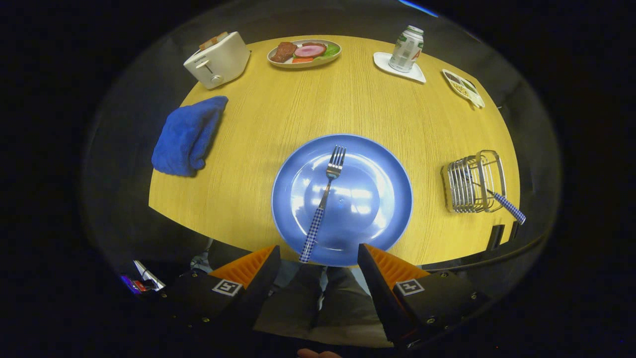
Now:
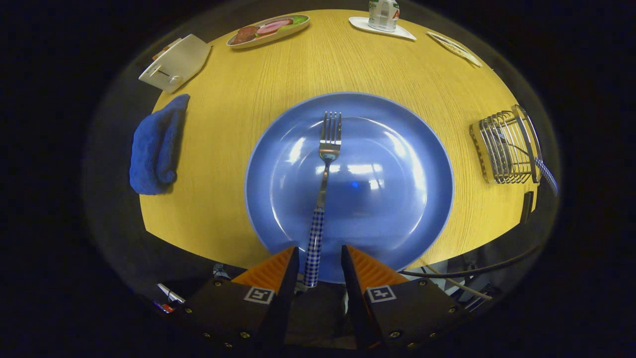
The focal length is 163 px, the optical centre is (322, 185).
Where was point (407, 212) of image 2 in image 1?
[377, 223]
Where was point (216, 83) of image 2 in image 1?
[254, 96]
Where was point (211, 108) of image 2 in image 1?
[248, 118]
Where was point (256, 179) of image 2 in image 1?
[280, 183]
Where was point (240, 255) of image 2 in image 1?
[247, 240]
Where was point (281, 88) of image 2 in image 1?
[308, 119]
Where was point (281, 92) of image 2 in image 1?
[308, 122]
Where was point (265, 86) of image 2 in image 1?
[296, 113]
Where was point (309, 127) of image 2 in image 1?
[323, 154]
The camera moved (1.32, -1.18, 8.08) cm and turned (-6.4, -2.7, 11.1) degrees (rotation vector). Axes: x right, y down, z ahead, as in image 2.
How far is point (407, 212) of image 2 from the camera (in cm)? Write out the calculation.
Match in image 1: (377, 223)
Lens distortion: too large to triangulate
Estimated depth ≈ 15.9 cm
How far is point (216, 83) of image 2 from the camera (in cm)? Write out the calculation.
Match in image 1: (254, 96)
Lens distortion: too large to triangulate
Estimated depth ≈ 19.2 cm
